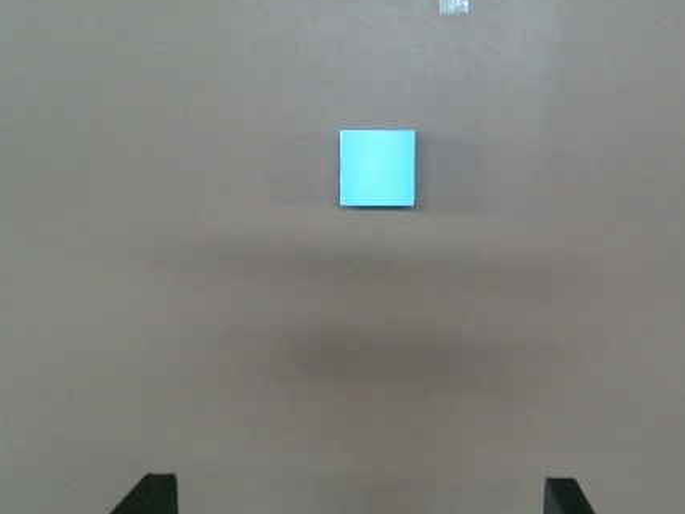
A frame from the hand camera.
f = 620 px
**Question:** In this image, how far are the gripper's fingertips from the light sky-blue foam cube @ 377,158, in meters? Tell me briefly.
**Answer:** The distance separating the light sky-blue foam cube @ 377,158 from the fingertips is 0.365 m.

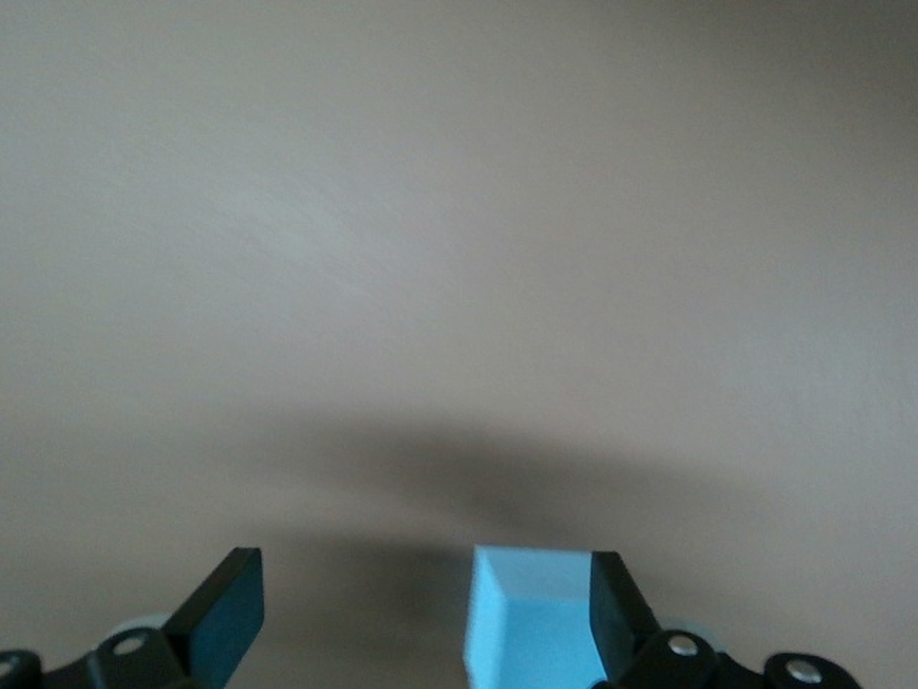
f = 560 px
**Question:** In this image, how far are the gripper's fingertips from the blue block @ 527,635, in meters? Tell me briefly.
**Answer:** The distance separating the blue block @ 527,635 from the fingertips is 0.052 m.

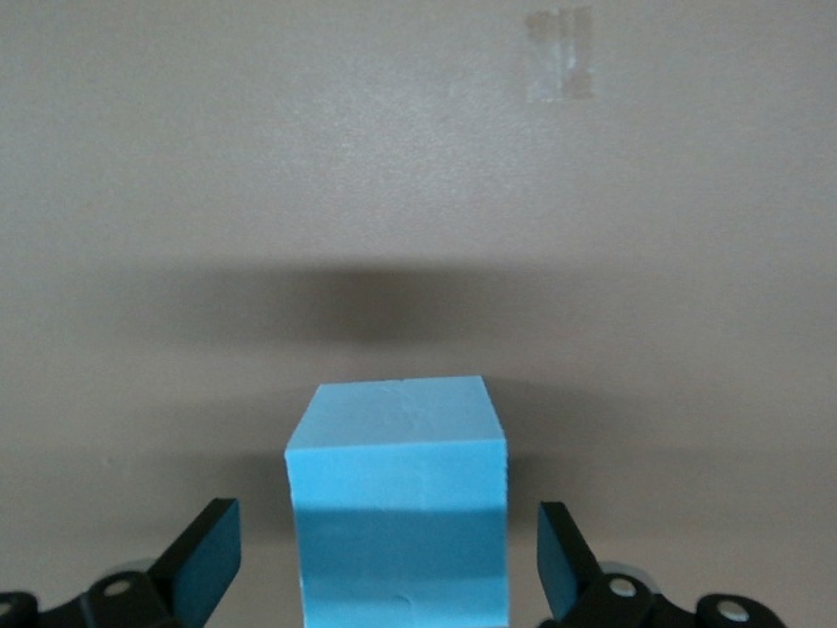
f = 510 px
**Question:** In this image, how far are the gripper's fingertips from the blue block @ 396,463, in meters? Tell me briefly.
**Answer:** The distance separating the blue block @ 396,463 from the fingertips is 0.034 m.

